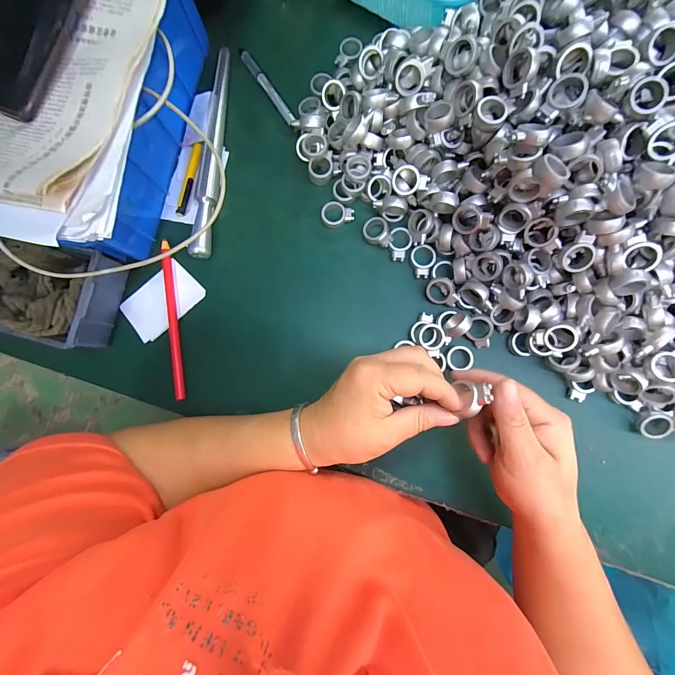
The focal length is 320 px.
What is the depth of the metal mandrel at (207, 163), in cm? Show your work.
Edge pixels: (225, 47), (198, 259)
True span across the view: about 22.8 cm
Span in the image = sqrt((225 - 198)^2 + (259 - 47)^2) = 214 px
Depth = focal length * true span / span in the image = 320 * 22.8 / 214 = 34.1 cm
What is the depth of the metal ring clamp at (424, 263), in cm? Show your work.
Edge pixels: (422, 244), (422, 278)
True span across the view: about 3.5 cm
Span in the image = 278 - 244 = 34 px
Depth = focal length * true span / span in the image = 320 * 3.5 / 34 = 32.9 cm
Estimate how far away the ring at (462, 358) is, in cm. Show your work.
Edge pixels: (446, 358), (473, 358)
True span across the view: about 2.7 cm
Span in the image = 473 - 446 = 27 px
Depth = focal length * true span / span in the image = 320 * 2.7 / 27 = 32.0 cm
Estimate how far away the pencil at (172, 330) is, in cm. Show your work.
Edge pixels: (164, 240), (180, 401)
True span across the view: about 17.1 cm
Span in the image = sqrt((180 - 164)^2 + (401 - 240)^2) = 162 px
Depth = focal length * true span / span in the image = 320 * 17.1 / 162 = 33.8 cm
